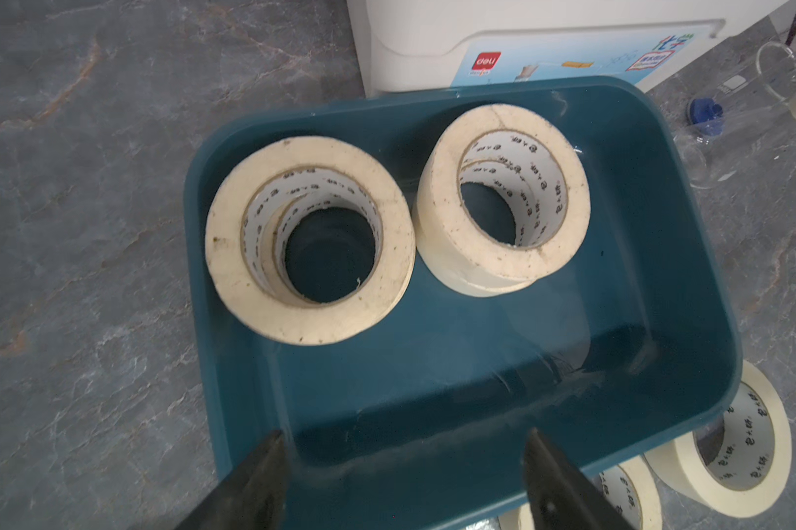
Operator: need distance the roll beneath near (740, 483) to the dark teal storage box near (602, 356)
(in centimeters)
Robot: About 13.4 centimeters
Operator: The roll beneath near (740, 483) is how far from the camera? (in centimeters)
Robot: About 26.5 centimeters
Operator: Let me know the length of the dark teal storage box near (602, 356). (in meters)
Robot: About 0.354 meters
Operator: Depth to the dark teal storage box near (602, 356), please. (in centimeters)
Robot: About 29.0 centimeters
